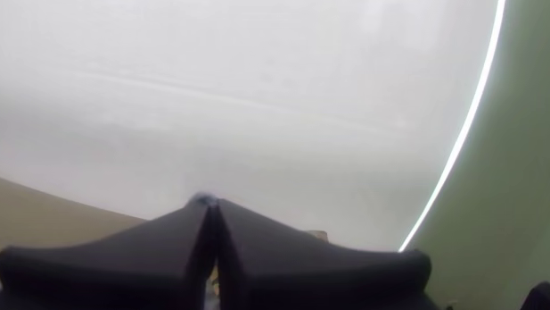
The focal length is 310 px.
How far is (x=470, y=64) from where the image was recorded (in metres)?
0.597

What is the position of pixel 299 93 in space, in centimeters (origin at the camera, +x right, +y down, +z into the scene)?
(4.8, -11.7, 58.2)

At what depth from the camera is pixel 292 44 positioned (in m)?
0.536

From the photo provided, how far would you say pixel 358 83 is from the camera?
1.927ft

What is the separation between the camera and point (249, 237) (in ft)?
0.203

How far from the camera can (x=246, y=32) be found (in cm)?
51.6

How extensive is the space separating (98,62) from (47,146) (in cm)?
25.5

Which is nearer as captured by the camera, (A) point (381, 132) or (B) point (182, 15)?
(B) point (182, 15)

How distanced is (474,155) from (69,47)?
954mm

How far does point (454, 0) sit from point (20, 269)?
745 mm

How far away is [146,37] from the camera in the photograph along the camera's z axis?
493 mm

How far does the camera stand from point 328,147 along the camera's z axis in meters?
0.645

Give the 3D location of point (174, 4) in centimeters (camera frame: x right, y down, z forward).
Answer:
(-17.1, -26.7, 47.3)

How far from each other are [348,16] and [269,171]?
1.155 ft

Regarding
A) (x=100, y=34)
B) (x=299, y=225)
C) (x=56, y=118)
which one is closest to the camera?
(x=100, y=34)

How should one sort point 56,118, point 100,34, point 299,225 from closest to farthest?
1. point 100,34
2. point 56,118
3. point 299,225

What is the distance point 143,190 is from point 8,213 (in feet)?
1.009

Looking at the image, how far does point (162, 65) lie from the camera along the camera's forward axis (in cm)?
52.2

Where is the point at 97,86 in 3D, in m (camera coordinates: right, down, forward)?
(-0.346, -0.133, 0.519)

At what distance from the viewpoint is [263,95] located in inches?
22.63

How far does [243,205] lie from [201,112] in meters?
0.236

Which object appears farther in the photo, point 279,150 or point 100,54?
point 279,150

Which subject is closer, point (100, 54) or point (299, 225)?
point (100, 54)
